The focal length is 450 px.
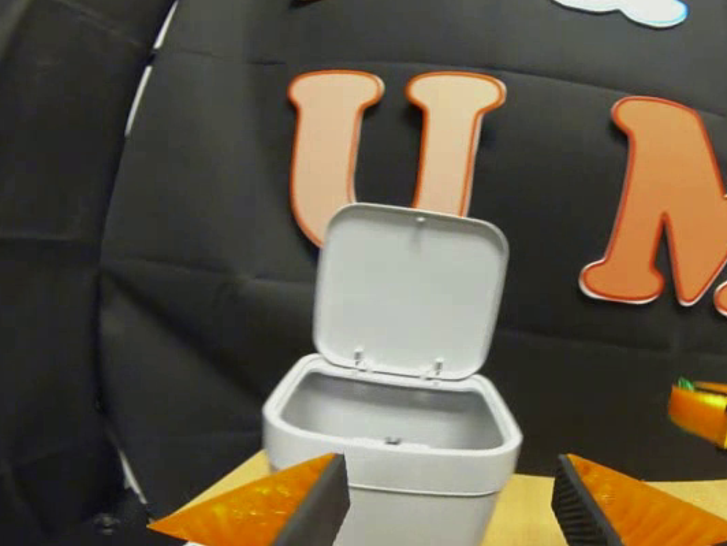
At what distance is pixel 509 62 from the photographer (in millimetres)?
524

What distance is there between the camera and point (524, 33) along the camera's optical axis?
1.683 feet

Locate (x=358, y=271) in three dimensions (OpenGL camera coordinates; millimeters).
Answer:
(-6, 2, -475)

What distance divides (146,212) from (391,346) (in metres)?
0.489

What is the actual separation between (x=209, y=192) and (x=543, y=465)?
30.18 inches

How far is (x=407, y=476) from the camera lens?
313 mm

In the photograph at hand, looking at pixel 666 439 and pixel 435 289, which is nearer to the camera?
pixel 435 289

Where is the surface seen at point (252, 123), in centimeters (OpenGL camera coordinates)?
(-19.1, 26.9, -66.3)

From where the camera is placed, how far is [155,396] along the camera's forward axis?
730mm

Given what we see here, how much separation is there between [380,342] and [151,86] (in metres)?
0.637

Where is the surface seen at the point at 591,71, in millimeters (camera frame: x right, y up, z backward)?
(301, 319, -484)

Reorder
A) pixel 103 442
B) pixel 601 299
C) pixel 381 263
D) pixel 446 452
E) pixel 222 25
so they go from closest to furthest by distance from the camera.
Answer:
pixel 446 452 < pixel 381 263 < pixel 601 299 < pixel 222 25 < pixel 103 442

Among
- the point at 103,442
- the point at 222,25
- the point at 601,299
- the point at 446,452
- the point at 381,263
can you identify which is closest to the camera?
the point at 446,452

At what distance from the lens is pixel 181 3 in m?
0.637

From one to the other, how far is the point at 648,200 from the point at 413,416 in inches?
17.26

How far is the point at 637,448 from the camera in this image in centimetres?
58.3

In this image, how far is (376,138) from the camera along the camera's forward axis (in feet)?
1.964

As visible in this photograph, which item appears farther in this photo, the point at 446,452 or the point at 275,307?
the point at 275,307

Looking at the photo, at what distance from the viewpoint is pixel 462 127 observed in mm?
539

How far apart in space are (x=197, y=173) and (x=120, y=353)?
15.56 inches

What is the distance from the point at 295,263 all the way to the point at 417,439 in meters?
0.342

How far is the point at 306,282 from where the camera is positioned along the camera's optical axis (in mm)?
668

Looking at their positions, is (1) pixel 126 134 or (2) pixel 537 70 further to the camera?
(1) pixel 126 134
